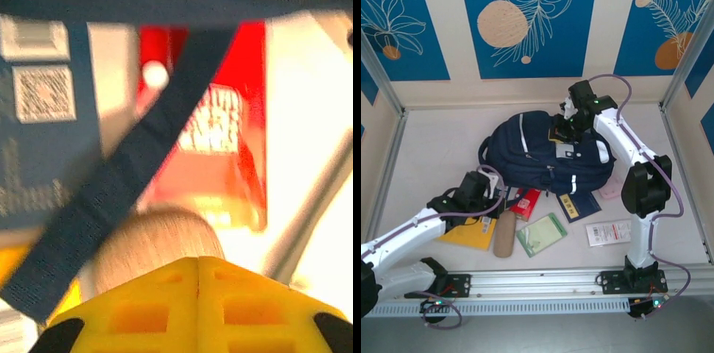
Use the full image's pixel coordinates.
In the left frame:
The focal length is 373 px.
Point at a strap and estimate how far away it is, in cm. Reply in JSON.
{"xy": [126, 186], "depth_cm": 17.5}
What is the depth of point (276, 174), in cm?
21.9
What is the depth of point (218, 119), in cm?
20.4
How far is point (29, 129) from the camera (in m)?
0.167
